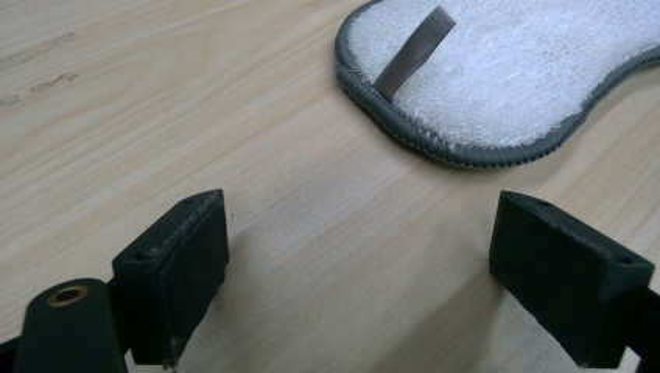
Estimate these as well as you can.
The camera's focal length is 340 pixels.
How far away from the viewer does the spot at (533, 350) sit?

9.2 centimeters

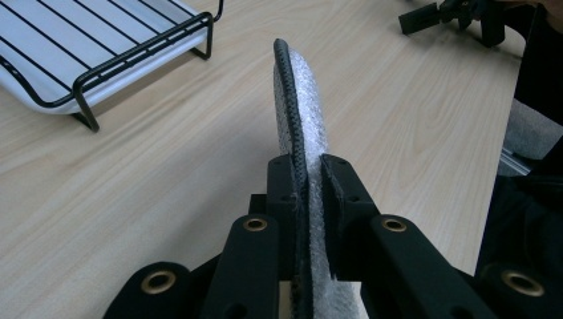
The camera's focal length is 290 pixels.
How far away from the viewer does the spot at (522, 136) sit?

133.5 centimeters

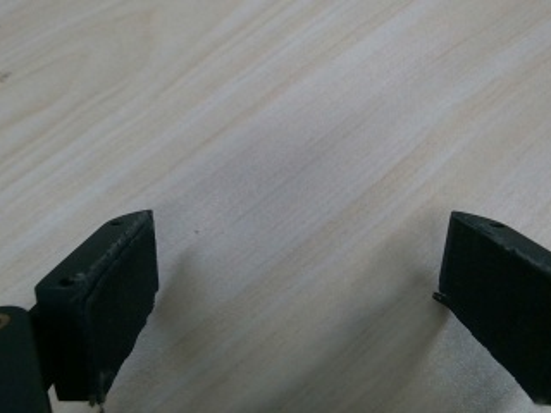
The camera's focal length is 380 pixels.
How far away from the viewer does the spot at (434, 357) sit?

10.1 centimeters

